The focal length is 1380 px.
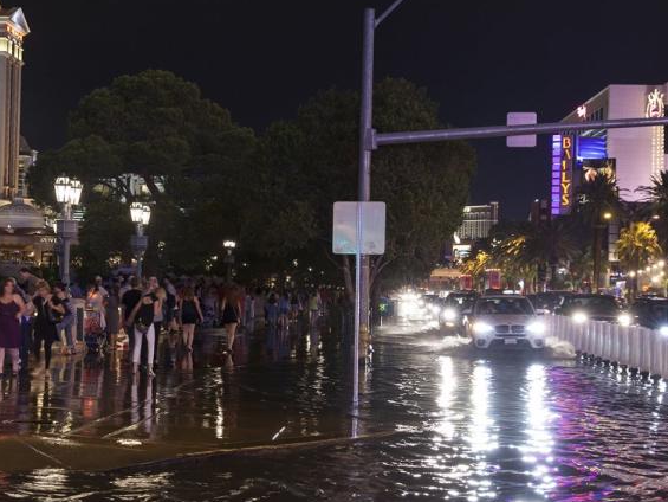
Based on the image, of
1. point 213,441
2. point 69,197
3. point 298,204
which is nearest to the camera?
point 213,441

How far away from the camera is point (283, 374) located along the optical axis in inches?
1018

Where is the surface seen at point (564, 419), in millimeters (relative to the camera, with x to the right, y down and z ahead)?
(3044, 2234, 18496)

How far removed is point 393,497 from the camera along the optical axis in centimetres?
1151

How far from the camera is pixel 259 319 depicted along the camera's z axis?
60934mm

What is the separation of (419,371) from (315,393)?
275 inches

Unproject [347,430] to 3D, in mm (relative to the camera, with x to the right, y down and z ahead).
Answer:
(152, 2134, 16432)

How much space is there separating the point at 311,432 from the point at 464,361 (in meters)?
16.5

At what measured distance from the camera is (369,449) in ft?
49.3

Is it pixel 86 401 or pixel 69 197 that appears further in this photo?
pixel 69 197

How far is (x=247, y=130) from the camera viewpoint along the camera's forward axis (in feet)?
239

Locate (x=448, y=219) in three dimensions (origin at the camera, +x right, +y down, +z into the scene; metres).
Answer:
(4.15, -1.14, 50.52)

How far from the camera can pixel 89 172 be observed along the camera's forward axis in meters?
68.0

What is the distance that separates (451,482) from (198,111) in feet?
202

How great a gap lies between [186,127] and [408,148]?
24.9 meters

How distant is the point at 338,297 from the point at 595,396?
46.3 meters

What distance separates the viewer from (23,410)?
1689 centimetres

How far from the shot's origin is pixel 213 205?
63403 millimetres

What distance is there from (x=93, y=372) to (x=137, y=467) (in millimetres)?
11473

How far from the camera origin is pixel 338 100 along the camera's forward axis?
164ft

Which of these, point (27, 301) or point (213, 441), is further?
point (27, 301)

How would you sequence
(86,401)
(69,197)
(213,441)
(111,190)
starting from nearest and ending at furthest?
(213,441) → (86,401) → (69,197) → (111,190)

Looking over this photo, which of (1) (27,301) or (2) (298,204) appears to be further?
(2) (298,204)
